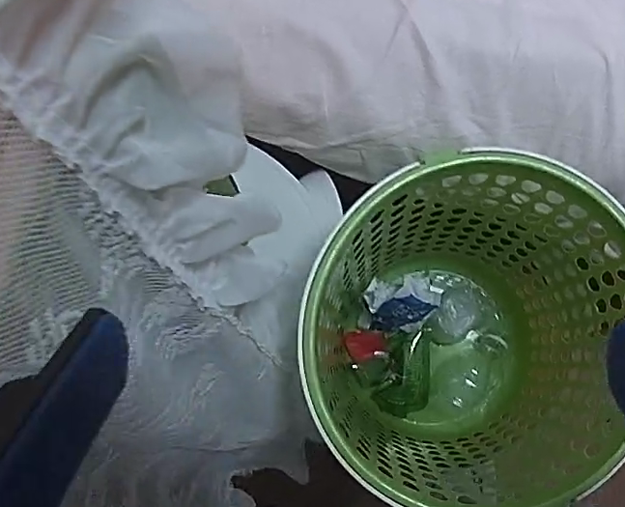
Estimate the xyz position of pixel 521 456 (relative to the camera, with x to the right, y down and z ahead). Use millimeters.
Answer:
(171, 177, 466)

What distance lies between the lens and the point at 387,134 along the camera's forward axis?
477mm

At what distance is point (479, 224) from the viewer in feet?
1.750

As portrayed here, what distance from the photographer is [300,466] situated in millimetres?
691

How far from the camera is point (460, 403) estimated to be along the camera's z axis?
24.08 inches

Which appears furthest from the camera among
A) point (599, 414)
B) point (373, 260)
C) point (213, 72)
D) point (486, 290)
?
point (486, 290)

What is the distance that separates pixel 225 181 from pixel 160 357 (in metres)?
0.101

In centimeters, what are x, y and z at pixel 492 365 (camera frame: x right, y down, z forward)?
(19.0, 12.5, 61.7)

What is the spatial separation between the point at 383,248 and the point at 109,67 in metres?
0.379

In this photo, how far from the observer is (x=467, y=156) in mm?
401

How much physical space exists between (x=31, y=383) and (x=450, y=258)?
0.575 m

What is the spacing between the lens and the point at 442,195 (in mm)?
461

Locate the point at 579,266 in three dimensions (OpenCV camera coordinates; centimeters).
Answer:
(22.6, 1.6, 47.4)

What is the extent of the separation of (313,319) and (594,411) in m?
0.241

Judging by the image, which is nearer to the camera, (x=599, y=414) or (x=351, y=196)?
(x=599, y=414)

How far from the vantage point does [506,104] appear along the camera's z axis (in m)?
0.455

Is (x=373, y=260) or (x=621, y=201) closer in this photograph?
(x=621, y=201)

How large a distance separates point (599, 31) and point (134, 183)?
42.1 centimetres

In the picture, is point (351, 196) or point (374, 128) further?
point (351, 196)

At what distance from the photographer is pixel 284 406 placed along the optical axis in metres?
0.468

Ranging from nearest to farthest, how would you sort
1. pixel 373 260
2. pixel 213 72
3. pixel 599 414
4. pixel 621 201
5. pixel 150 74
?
pixel 150 74 < pixel 213 72 < pixel 599 414 < pixel 621 201 < pixel 373 260

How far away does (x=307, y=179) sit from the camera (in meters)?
0.539

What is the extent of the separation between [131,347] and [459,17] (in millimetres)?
363
